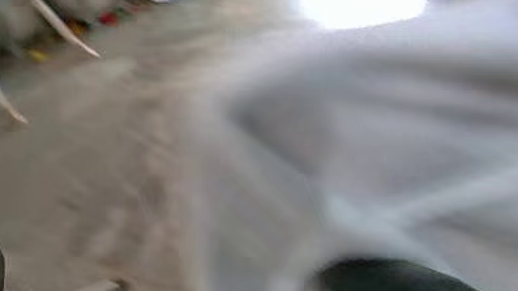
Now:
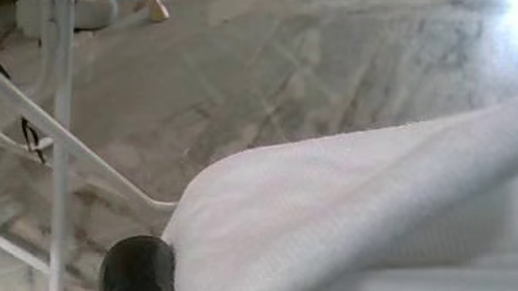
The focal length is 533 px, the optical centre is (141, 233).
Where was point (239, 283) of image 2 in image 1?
moved
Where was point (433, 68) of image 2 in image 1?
hidden
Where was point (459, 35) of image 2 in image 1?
hidden
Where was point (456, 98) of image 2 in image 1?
hidden
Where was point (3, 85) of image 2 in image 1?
out of view
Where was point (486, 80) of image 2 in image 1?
hidden
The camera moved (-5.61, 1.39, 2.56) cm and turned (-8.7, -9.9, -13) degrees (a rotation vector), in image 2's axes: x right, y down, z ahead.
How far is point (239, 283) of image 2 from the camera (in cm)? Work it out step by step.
In image 1: it moved, so can't triangulate
Estimated depth ≈ 6.3 cm
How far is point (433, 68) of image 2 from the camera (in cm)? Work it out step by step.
In image 1: hidden, so can't triangulate
Estimated depth ≈ 132.8 cm
